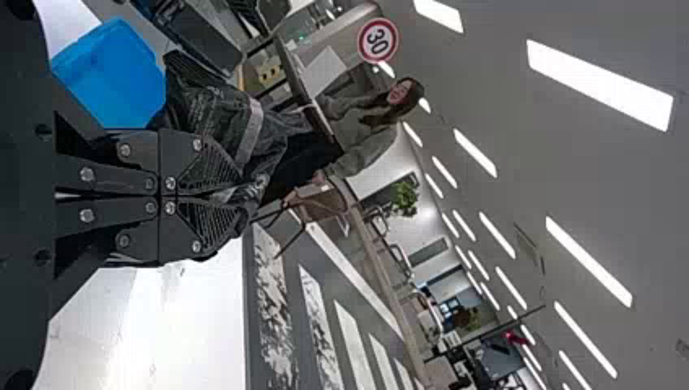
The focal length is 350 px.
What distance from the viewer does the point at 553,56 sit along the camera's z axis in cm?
269.7

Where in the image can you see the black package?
(218, 117)

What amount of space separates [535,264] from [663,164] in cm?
409.8

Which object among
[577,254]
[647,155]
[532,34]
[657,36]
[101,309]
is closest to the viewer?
[101,309]

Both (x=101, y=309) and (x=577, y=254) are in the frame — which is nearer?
(x=101, y=309)

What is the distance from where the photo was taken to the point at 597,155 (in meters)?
2.873

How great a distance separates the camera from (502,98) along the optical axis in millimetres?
3884

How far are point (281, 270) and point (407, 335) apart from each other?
4.483m

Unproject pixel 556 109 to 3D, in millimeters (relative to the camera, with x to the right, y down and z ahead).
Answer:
(1813, -736, 3077)

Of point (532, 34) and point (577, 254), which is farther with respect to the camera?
point (577, 254)

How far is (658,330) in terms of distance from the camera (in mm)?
3426

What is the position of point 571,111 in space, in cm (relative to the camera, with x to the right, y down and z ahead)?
(182.6, -67.9, 289.2)

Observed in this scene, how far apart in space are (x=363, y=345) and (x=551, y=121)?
298.4 centimetres

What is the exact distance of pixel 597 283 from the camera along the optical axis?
163.61 inches

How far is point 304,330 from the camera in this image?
268.1 cm

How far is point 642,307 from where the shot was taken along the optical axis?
346.9 cm

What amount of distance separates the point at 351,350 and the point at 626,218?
271.3 cm

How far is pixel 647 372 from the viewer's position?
4.149 m
